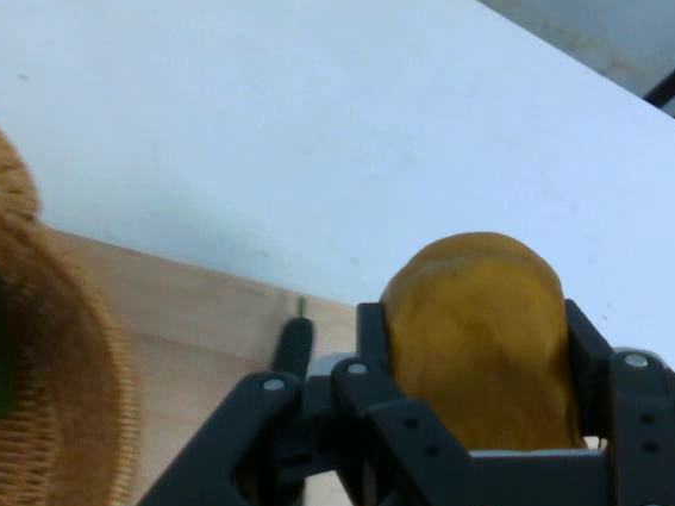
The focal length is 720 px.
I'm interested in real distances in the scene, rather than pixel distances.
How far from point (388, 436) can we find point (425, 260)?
79mm

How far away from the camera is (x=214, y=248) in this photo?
43.6 centimetres

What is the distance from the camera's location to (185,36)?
46.9cm

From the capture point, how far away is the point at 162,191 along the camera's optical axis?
0.44 metres

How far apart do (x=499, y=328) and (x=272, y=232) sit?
29.1 centimetres

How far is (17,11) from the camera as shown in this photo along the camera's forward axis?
45.2 centimetres

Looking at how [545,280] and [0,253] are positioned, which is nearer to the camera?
[545,280]

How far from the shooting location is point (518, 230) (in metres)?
0.48

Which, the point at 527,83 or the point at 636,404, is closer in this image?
the point at 636,404

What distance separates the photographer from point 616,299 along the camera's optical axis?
19.02 inches

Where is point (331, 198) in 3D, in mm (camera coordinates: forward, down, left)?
(460, -35, 4)

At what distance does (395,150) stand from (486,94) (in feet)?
0.27

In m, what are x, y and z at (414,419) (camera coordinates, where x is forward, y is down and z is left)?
(0.118, 0.027, -0.013)

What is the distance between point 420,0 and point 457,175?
13.2cm

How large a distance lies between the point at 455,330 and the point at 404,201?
0.31 metres

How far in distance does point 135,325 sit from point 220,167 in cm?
11.3

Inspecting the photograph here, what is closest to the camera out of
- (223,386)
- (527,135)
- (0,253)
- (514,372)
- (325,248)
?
(514,372)

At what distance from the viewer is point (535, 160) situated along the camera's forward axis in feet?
1.63

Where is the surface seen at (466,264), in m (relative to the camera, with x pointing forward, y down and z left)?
(0.174, 0.003, -0.031)

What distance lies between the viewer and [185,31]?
0.47m

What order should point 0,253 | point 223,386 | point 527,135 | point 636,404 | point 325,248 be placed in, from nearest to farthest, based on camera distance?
point 636,404 < point 0,253 < point 223,386 < point 325,248 < point 527,135

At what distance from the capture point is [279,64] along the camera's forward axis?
0.48 m
